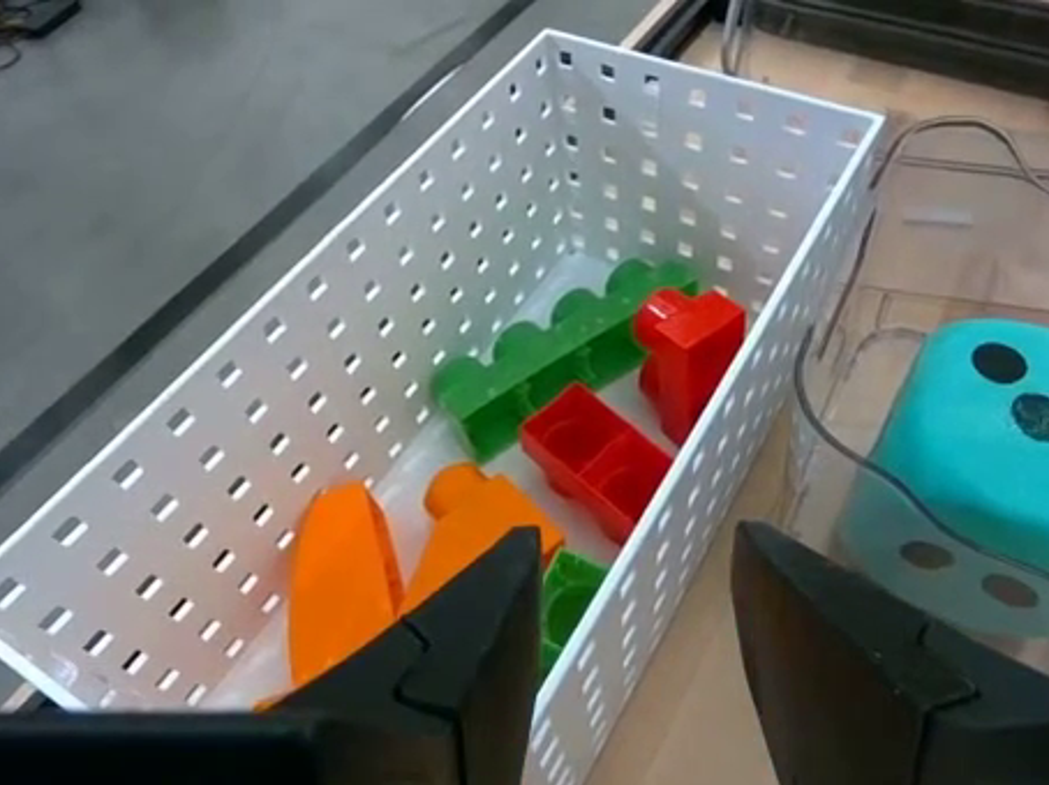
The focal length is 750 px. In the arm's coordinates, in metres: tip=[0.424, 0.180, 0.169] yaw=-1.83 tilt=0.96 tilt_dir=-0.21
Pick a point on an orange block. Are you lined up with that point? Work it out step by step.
Orange block: at (345, 569)
Going straight down, the gripper lands at: (642, 779)
Gap right in the picture ≈ -0.104 m
Gap up in the picture ≈ 0.064 m
Picture right, in the arm's axes = (cos(yaw), sin(yaw)) = (cos(-1.83), sin(-1.83)) = (-0.256, -0.967)
Picture up, in the arm's axes = (-sin(yaw), cos(yaw)) = (0.967, -0.256)
Move = gap right * picture right + gap up * picture up = -0.104 * (-0.256, -0.967) + 0.064 * (0.967, -0.256) = (0.089, 0.084) m
Target = tip + move = (0.424, 0.180) + (0.089, 0.084) = (0.513, 0.264) m
Length of the move = sqrt(0.089^2 + 0.084^2) = 0.122 m
Lined up (within 0.02 m)? 0.122 >= 0.02, so no
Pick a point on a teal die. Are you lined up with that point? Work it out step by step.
Teal die: at (1027, 442)
Going straight down, the gripper lands at: (642, 779)
Gap right in the picture ≈ 0.121 m
Gap up in the picture ≈ 0.079 m
Picture right, in the arm's axes = (cos(yaw), sin(yaw)) = (cos(-1.83), sin(-1.83)) = (-0.256, -0.967)
Picture up, in the arm's axes = (-sin(yaw), cos(yaw)) = (0.967, -0.256)
Move = gap right * picture right + gap up * picture up = 0.121 * (-0.256, -0.967) + 0.079 * (0.967, -0.256) = (0.045, -0.137) m
Target = tip + move = (0.424, 0.180) + (0.045, -0.137) = (0.469, 0.043) m
Length of the move = sqrt(0.045^2 + (-0.137)^2) = 0.144 m
Lined up (within 0.02 m)? 0.144 >= 0.02, so no
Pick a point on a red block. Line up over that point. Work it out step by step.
Red block: at (606, 465)
Going straight down, the gripper lands at: (642, 779)
Gap right in the picture ≈ -0.008 m
Gap up in the picture ≈ 0.101 m
Picture right, in the arm's axes = (cos(yaw), sin(yaw)) = (cos(-1.83), sin(-1.83)) = (-0.256, -0.967)
Picture up, in the arm's axes = (-sin(yaw), cos(yaw)) = (0.967, -0.256)
Move = gap right * picture right + gap up * picture up = -0.008 * (-0.256, -0.967) + 0.101 * (0.967, -0.256) = (0.100, -0.018) m
Target = tip + move = (0.424, 0.180) + (0.100, -0.018) = (0.524, 0.162) m
Length of the move = sqrt(0.100^2 + (-0.018)^2) = 0.102 m
Lined up before moving (within 0.02 m)? 0.102 >= 0.02, so no
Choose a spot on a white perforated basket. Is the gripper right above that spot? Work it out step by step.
White perforated basket: at (618, 158)
Going straight down, the gripper lands at: (642, 779)
Gap right in the picture ≈ 0.001 m
Gap up in the picture ≈ 0.241 m
Picture right, in the arm's axes = (cos(yaw), sin(yaw)) = (cos(-1.83), sin(-1.83)) = (-0.256, -0.967)
Picture up, in the arm's axes = (-sin(yaw), cos(yaw)) = (0.967, -0.256)
Move = gap right * picture right + gap up * picture up = 0.001 * (-0.256, -0.967) + 0.241 * (0.967, -0.256) = (0.233, -0.063) m
Target = tip + move = (0.424, 0.180) + (0.233, -0.063) = (0.657, 0.117) m
Length of the move = sqrt(0.233^2 + (-0.063)^2) = 0.241 m
Lined up (within 0.02 m)? 0.241 >= 0.02, so no
